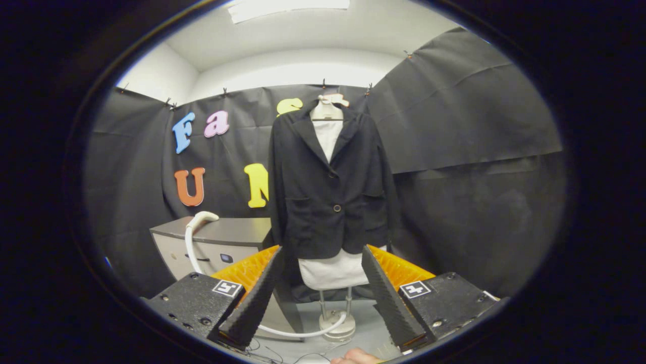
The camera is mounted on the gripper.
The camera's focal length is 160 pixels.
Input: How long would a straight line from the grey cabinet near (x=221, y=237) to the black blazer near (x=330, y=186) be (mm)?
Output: approximately 428 millimeters
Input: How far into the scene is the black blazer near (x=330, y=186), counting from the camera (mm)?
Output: approximately 546 millimeters
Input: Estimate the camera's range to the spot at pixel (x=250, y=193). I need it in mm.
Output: approximately 982 millimeters
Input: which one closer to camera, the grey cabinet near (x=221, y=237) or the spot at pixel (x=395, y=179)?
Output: the grey cabinet near (x=221, y=237)
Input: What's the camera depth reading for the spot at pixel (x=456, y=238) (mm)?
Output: approximately 496 millimeters
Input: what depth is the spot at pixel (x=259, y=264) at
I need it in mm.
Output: approximately 106 millimeters
